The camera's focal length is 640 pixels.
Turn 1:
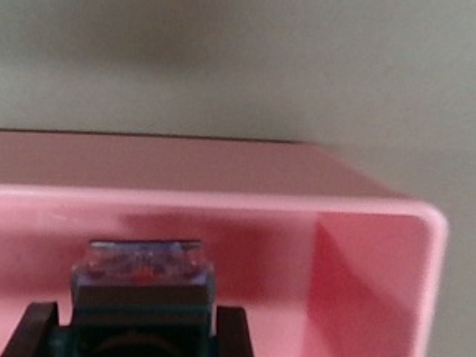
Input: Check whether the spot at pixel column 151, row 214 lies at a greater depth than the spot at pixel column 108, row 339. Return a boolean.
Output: True
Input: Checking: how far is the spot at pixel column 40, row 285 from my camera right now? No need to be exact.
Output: ~213 mm
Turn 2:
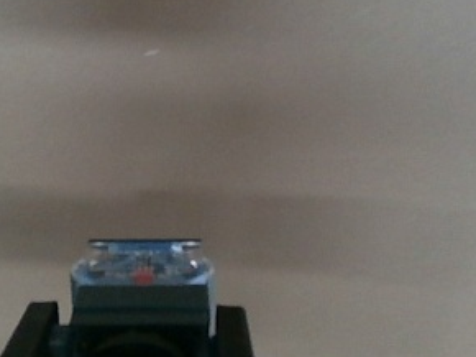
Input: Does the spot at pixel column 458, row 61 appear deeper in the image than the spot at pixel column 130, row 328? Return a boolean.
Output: True
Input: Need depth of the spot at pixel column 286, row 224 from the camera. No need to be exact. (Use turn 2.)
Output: ~238 mm
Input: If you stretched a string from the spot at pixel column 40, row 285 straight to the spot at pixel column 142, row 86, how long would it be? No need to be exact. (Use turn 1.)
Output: ~76 mm
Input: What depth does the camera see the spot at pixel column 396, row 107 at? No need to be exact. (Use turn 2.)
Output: ~223 mm
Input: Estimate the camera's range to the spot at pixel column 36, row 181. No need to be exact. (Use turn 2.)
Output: ~225 mm
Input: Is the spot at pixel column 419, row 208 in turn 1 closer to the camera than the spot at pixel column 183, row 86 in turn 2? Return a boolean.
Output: True
